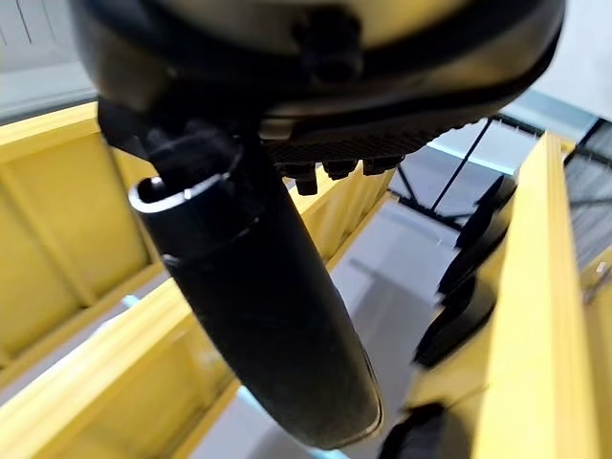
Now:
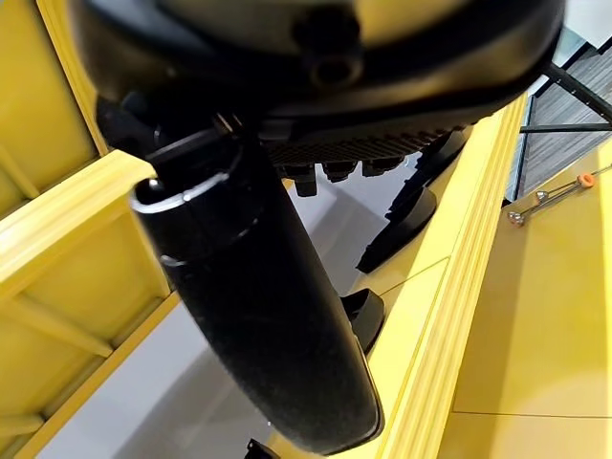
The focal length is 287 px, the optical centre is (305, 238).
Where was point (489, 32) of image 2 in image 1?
on the gripper
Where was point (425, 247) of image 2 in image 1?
[498, 344]
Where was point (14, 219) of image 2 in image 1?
[85, 341]
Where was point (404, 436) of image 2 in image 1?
out of view
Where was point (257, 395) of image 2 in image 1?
on the gripper
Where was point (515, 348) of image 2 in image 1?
out of view
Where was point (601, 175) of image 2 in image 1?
out of view
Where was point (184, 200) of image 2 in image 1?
on the gripper
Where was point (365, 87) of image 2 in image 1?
on the gripper
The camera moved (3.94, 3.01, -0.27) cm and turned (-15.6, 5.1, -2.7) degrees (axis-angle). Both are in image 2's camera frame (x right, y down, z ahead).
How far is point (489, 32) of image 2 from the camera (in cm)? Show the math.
Match in image 1: it moves with the camera, so can't triangulate
Depth by eye: about 4.5 cm
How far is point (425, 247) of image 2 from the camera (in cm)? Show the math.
Match in image 1: (498, 344)
Lens distortion: small
Without the rotation = (498, 344) rotated by (15.6, -5.1, 2.7) degrees = (450, 266)
Disparity in x = 450 - 425 = 25 px
Pixels from centre = 450 - 305 = 145 px
Depth = (focal length * move right - pixels from centre * move ahead) / disparity = (287 * 3.94 - 145 * (-0.27)) / 25 = (1130.78 - (-39.15)) / 25 = 1169.93 / 25 = 46.8 cm
